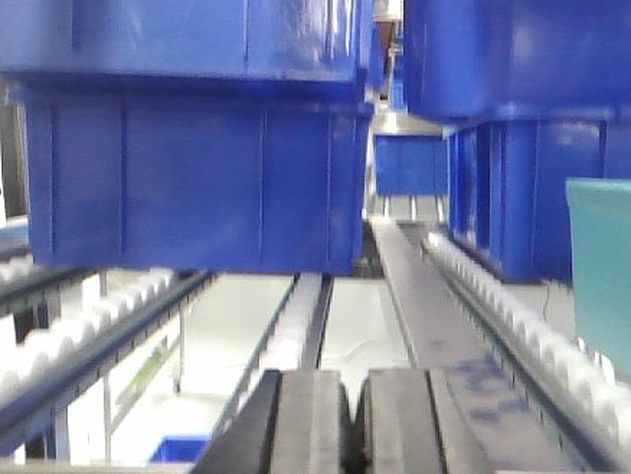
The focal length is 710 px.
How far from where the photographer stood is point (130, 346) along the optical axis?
553 mm

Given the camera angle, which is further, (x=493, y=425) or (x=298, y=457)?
(x=493, y=425)

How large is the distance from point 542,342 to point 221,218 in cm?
33.0

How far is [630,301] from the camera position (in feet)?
1.350

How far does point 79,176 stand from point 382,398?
0.629m

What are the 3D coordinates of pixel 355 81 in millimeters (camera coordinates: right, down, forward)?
(32, -124, 563)

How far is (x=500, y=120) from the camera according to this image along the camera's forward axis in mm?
686

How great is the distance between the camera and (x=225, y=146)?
0.659 meters

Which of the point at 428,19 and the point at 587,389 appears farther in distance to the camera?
the point at 428,19

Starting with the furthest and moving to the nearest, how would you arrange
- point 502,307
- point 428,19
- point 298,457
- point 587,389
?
point 428,19
point 502,307
point 587,389
point 298,457

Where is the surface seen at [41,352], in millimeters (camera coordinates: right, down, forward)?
(-162, 68, 433)

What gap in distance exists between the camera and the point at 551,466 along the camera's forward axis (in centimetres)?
24.3

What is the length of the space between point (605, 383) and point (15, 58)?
19.50 inches

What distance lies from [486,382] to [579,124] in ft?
1.351

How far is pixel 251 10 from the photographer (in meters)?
0.549

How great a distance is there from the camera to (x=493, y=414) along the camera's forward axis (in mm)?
290

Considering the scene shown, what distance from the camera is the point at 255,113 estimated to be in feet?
2.127

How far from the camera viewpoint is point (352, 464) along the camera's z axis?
0.311ft

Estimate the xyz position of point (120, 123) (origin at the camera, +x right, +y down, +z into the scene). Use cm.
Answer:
(-18.2, -10.7, 67.1)

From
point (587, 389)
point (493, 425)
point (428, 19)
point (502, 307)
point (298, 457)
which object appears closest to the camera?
point (298, 457)

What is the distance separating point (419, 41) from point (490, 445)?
614 millimetres

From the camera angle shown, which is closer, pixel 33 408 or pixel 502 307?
pixel 33 408

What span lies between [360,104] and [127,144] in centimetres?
22.3
